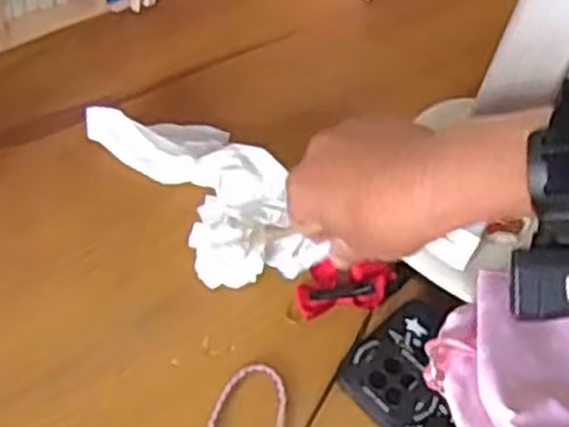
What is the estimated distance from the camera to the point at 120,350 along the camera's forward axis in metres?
0.530

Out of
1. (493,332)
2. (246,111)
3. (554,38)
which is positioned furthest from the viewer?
(246,111)

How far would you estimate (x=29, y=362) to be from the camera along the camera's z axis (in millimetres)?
522

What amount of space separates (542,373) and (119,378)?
242mm

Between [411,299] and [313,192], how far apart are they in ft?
0.447

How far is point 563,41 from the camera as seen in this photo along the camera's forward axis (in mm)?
417

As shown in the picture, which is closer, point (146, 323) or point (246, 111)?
point (146, 323)

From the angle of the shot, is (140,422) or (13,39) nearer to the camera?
(140,422)

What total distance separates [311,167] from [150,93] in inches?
8.24

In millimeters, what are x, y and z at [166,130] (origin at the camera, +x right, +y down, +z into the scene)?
(-81, -57, 609)

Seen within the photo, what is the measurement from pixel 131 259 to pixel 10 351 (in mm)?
93

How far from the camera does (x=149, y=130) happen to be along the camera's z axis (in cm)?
59.2

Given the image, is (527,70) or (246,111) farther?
(246,111)

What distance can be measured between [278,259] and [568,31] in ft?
0.724

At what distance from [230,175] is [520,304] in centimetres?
22.7

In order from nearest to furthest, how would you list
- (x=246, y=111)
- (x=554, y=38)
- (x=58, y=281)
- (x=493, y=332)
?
1. (x=554, y=38)
2. (x=493, y=332)
3. (x=58, y=281)
4. (x=246, y=111)

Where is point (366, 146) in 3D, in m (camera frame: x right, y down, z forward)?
(0.041, -0.033, 0.449)

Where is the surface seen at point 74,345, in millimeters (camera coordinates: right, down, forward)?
(-127, 79, 528)

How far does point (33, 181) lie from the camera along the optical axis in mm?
579

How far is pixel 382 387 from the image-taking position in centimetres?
52.2

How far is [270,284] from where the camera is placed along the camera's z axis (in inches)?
22.17

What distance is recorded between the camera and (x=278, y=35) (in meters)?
0.673

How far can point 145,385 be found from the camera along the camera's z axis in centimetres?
52.2
